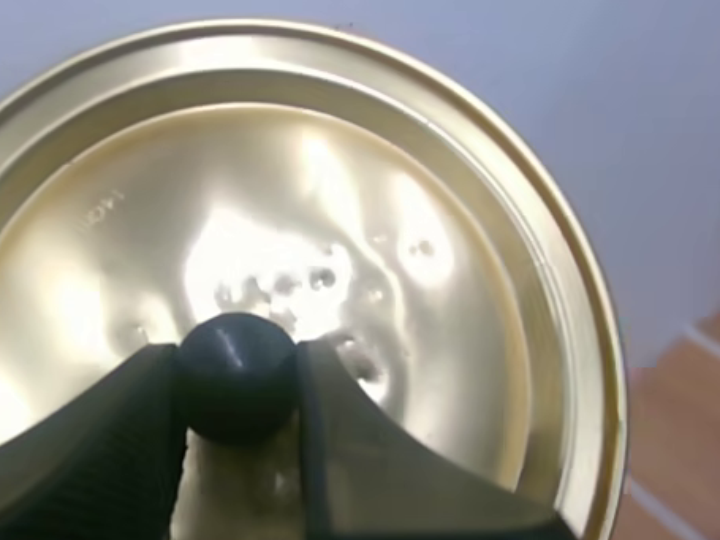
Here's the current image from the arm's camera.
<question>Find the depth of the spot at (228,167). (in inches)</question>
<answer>Roughly 5.9in.</answer>
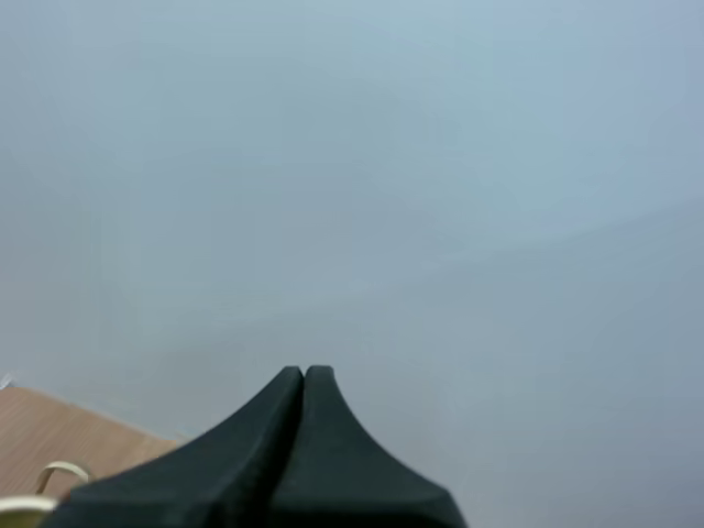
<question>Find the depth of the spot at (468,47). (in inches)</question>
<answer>Roughly 9.1in.</answer>
